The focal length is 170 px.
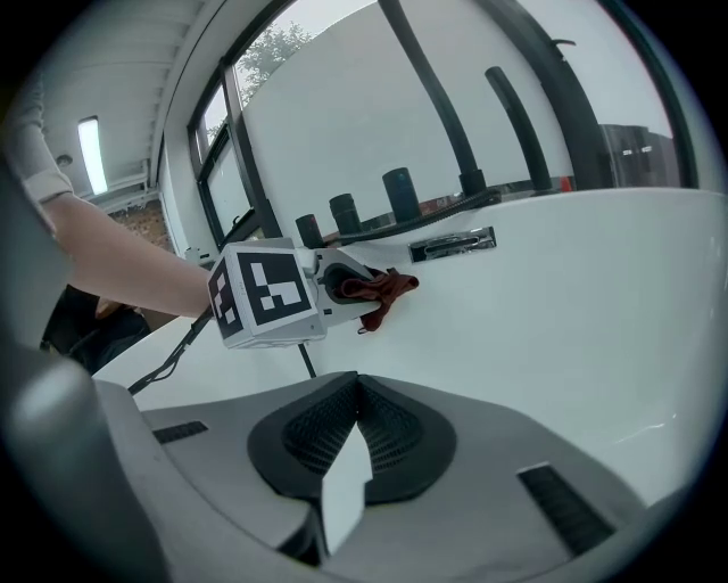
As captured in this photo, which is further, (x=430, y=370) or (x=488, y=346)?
(x=430, y=370)

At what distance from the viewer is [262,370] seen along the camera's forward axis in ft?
1.765

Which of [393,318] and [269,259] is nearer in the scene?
[269,259]

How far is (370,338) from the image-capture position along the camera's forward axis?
0.290 m

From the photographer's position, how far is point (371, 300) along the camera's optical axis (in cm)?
24.3

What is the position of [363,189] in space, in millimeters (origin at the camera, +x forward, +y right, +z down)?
(700, 6, -449)

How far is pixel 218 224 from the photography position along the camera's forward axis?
53.49 inches

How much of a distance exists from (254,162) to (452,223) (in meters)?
1.317

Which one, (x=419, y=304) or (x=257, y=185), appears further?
(x=257, y=185)

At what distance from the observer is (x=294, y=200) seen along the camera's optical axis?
88.3 centimetres

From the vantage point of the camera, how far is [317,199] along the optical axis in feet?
2.677

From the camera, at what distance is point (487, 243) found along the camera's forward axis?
175 millimetres

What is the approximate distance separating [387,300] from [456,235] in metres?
0.124

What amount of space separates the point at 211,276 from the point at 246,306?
5.8cm

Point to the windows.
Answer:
[342,104]

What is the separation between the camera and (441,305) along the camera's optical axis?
22.0 cm

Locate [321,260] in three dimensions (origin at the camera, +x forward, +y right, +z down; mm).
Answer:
(221, -54, -40)

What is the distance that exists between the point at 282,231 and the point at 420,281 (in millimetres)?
1057
